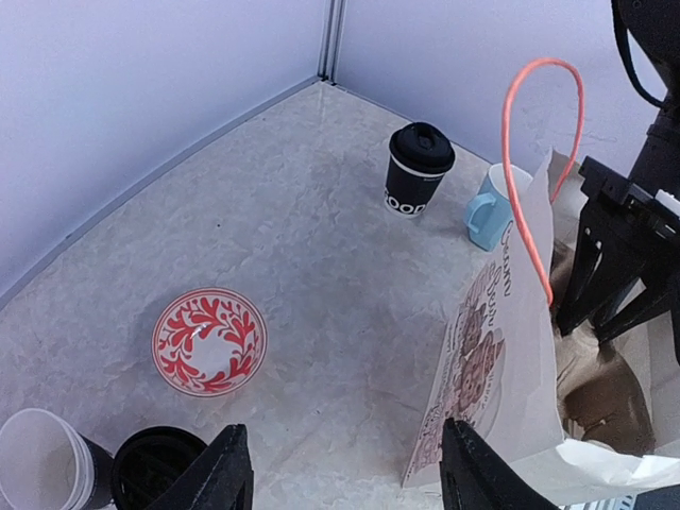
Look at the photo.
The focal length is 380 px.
<question>Someone sees this photo reflected in a mirror. Which half, left or right, should they look at to find the light-blue mug?</question>
<answer>left</answer>
<question>Of the right or left border of the picture, which does the light-blue mug sit nearer to?</question>
<answer>right</answer>
